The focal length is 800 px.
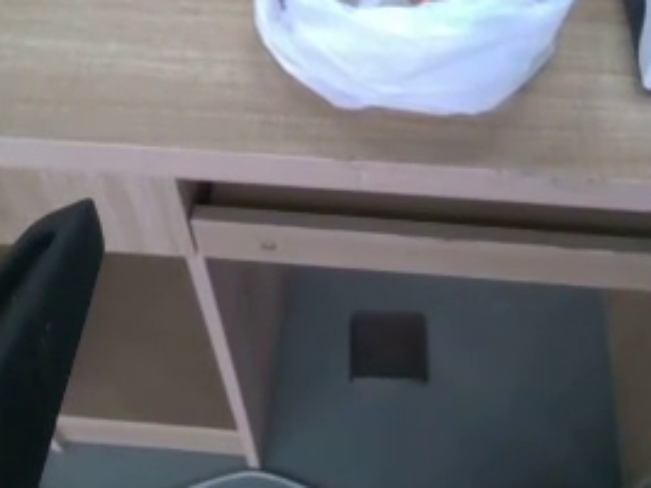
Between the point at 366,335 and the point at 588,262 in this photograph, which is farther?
the point at 366,335

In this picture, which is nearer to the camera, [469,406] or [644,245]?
[644,245]

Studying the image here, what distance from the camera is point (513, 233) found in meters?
0.538

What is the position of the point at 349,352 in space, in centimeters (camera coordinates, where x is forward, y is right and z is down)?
(116.1, 3.6, 15.7)

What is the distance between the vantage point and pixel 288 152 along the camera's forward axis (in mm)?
473

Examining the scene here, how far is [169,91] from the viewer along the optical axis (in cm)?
49.9

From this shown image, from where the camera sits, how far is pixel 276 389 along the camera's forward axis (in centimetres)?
112.9

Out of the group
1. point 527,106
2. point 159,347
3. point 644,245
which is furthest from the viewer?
point 159,347

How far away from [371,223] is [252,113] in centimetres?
11.5

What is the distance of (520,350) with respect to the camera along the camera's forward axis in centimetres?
116.4

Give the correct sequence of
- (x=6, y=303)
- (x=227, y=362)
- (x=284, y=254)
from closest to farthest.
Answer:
(x=6, y=303), (x=284, y=254), (x=227, y=362)

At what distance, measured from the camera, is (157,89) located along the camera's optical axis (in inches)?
19.71

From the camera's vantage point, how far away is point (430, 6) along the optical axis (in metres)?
0.416

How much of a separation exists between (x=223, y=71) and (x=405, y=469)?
70.6 cm

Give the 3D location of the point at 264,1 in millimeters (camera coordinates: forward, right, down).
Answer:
(492, -37, -146)

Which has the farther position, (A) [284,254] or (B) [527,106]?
(A) [284,254]

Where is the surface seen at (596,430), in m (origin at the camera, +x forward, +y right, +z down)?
(1.091, 0.367, 0.254)

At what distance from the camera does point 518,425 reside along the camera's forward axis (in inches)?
43.14

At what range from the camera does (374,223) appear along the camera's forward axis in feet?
1.795

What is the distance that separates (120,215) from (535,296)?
0.806m

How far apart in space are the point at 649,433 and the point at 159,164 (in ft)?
2.387

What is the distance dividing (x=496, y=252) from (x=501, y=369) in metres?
0.635

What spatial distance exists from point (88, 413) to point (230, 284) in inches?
13.42
